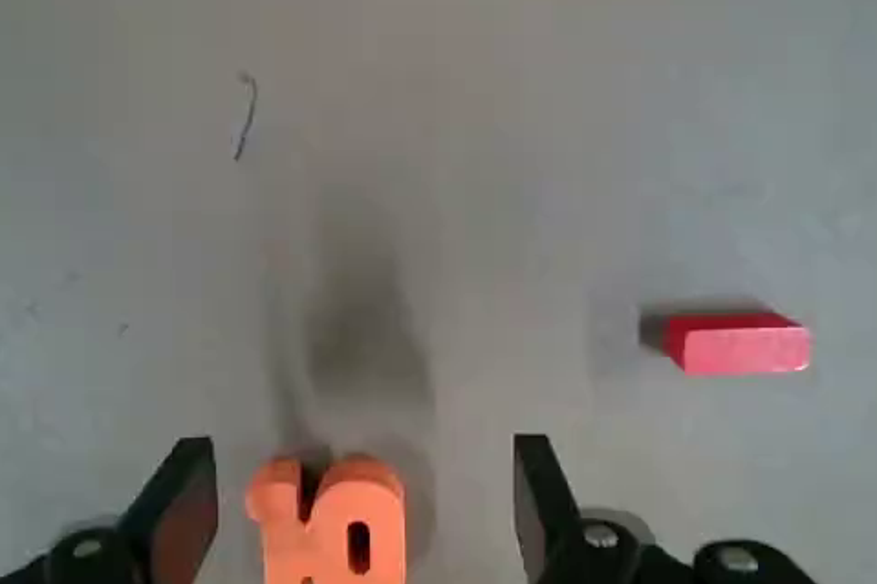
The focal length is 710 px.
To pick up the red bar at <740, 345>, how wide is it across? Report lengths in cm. I'd say 1.5 centimeters.
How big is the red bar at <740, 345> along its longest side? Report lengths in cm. My estimate is 3.4 centimeters.
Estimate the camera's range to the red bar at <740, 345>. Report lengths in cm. Roughly 17.4 centimeters from the viewpoint.
